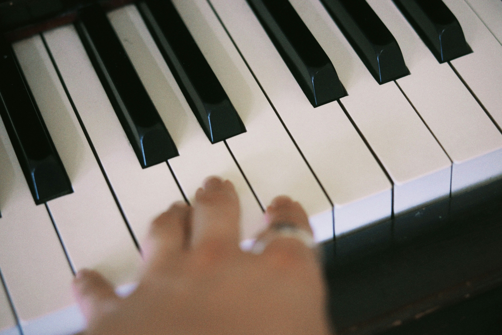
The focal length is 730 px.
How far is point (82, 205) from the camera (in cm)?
36.7
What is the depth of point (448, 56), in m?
0.395
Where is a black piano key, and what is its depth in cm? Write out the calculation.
Pixel: (125, 89)
Edge pixels: (85, 7), (161, 161)
Size in the image = √((161 − 85)² + (161 − 7)²) = 172 px
True size ≈ 9.0 cm
Depth = focal length × true size ÷ size in the image = 730 × 9.0 ÷ 172 = 38.2 cm
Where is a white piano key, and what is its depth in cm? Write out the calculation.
Pixel: (90, 186)
Edge pixels: (27, 39), (116, 284)
Size in the image = √((116 − 27)² + (284 − 39)²) = 261 px
True size ≈ 13.1 cm
Depth = focal length × true size ÷ size in the image = 730 × 13.1 ÷ 261 = 36.6 cm
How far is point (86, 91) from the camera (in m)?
0.396
